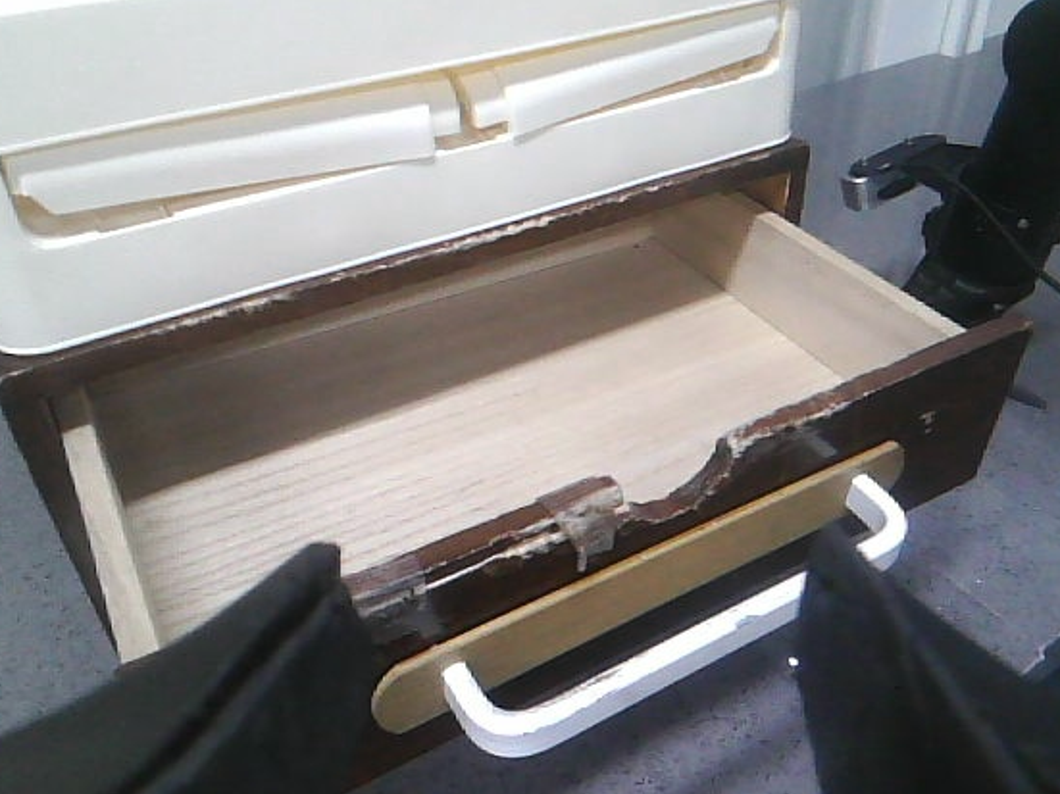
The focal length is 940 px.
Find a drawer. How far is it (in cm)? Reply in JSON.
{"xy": [512, 425], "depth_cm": 41.1}
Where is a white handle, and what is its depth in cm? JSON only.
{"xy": [506, 733], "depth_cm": 25.5}
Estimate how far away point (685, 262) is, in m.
0.514
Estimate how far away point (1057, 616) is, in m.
0.477
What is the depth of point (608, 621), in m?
0.297
